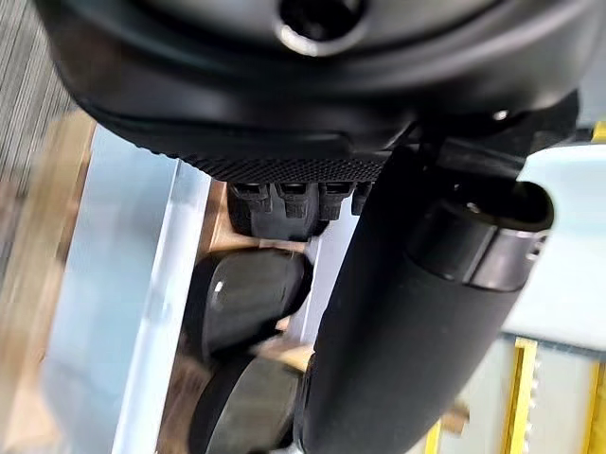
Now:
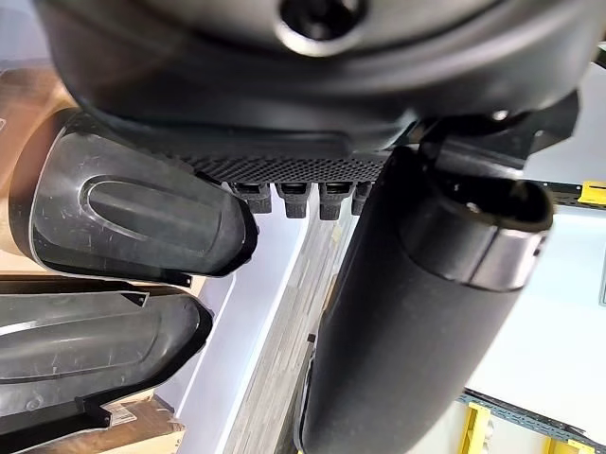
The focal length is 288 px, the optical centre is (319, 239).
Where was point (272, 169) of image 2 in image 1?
on the gripper
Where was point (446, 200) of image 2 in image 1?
on the gripper
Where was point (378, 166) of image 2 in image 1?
on the gripper
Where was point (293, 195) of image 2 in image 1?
on the gripper
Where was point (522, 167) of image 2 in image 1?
on the gripper
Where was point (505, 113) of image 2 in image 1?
on the gripper
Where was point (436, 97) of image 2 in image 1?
on the gripper
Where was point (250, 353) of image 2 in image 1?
hidden
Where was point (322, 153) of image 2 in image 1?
on the gripper
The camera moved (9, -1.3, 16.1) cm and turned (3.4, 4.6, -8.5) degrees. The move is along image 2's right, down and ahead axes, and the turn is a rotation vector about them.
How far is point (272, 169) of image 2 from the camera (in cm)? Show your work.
In image 1: it moves with the camera, so can't triangulate
Depth: about 9.0 cm
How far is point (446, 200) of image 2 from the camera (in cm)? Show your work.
In image 1: it moves with the camera, so can't triangulate
Depth: about 5.3 cm
